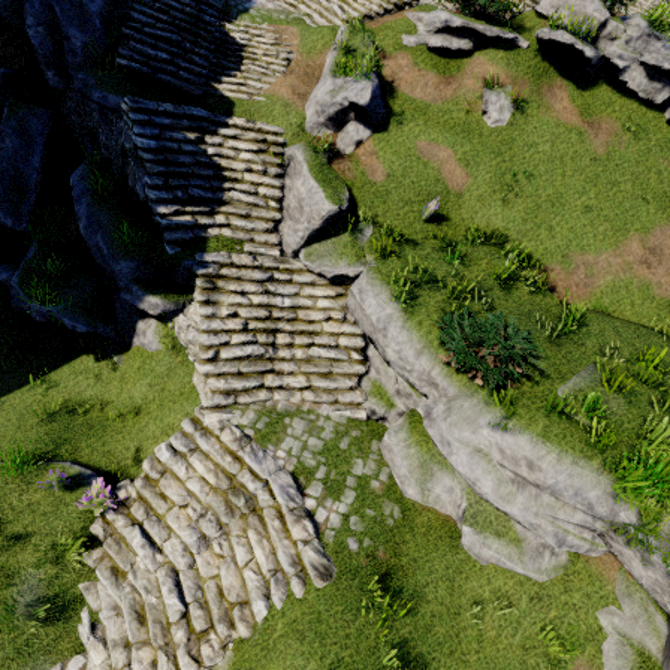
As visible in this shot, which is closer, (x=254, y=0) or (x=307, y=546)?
(x=307, y=546)

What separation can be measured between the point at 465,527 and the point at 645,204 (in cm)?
1133

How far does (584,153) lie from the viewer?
544 inches

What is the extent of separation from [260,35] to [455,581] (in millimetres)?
15281

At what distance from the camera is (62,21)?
1253cm

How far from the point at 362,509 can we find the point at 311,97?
1090 cm

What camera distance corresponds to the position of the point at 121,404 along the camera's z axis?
11285 mm

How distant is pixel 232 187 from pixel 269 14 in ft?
22.9

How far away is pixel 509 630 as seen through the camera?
8.08m

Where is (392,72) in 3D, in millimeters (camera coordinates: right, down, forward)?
(1801, -8114, 14179)

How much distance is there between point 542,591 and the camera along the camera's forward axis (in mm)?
8261

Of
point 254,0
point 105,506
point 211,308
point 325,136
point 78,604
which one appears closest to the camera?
point 78,604

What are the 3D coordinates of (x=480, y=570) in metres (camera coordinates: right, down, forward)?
(2.61, 4.14, 8.56)

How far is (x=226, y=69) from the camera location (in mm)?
13839

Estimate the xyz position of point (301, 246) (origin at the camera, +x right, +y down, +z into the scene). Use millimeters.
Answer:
(-814, -2287, 12094)

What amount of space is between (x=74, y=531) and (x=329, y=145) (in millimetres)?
10828

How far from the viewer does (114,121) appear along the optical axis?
40.6 ft

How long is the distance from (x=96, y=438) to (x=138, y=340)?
7.79 feet

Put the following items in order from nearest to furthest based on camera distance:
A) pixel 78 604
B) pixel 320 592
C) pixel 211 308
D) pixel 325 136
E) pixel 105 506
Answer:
pixel 320 592 < pixel 78 604 < pixel 105 506 < pixel 211 308 < pixel 325 136

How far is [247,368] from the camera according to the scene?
424 inches

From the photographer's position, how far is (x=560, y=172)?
13.7m

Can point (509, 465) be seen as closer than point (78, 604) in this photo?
Yes

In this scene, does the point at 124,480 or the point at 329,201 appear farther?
the point at 329,201
